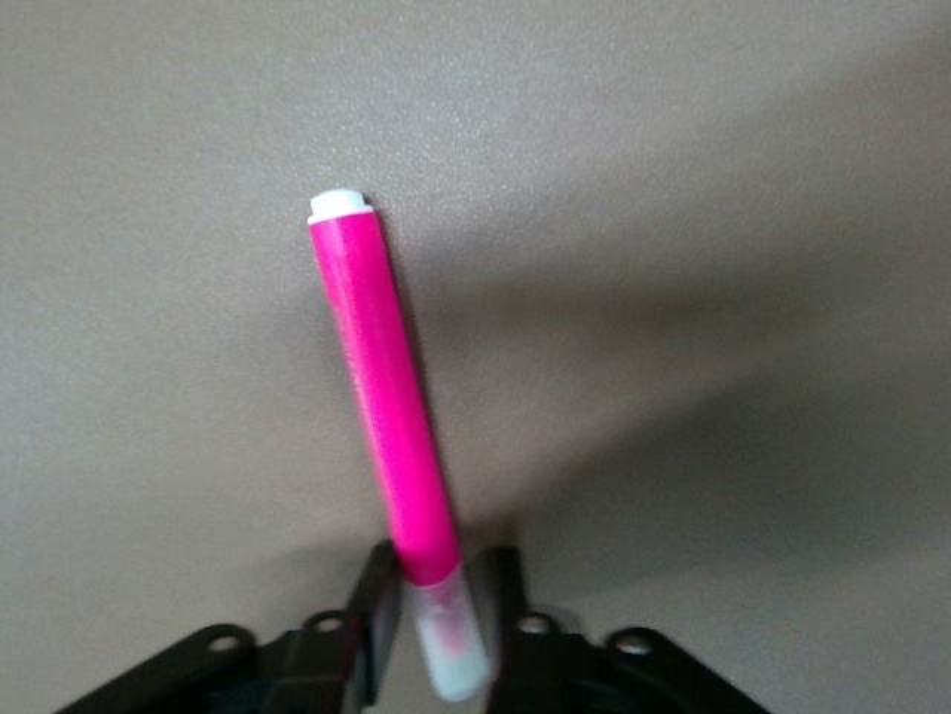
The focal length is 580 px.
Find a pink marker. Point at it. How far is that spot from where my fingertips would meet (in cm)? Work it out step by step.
Where the fingertips would meet: pixel (444, 581), depth ≈ 16.4 cm
Pink marker: pixel (345, 226), depth ≈ 12.3 cm
Forward = object depth - fingertip depth = 12.3 - 16.4 = -4.1 cm
Right of the fingertips ≈ -1.8 cm
Down from the fingertips ≈ -9.1 cm
Total distance = √(forward² + right² + down²) = √((-4.1)² + (-1.8)² + (-9.1)²) = 10.1 cm
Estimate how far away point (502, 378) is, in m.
0.137
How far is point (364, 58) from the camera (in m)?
0.121
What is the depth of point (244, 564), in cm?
15.5
